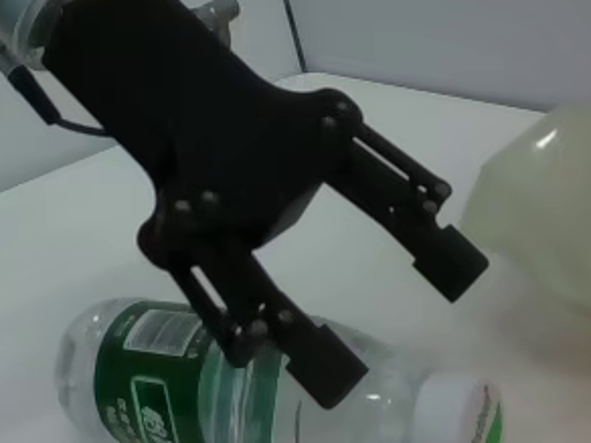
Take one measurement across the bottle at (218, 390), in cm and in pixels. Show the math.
Actual size ≈ 17.5 cm
Opposite edges: (55, 370), (501, 426)
Apparent size = √((501 - 55)² + (426 - 370)²) = 450 px
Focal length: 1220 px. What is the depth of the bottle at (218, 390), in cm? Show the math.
Depth = focal length × actual size / apparent size = 1220 × 17.5 / 450 = 47.4 cm
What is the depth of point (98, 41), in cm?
38.4
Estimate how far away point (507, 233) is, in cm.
50.0
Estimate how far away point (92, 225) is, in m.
0.781
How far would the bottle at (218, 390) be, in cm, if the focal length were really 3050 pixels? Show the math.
Depth = focal length × actual size / apparent size = 3050 × 17.5 / 450 = 118.6 cm
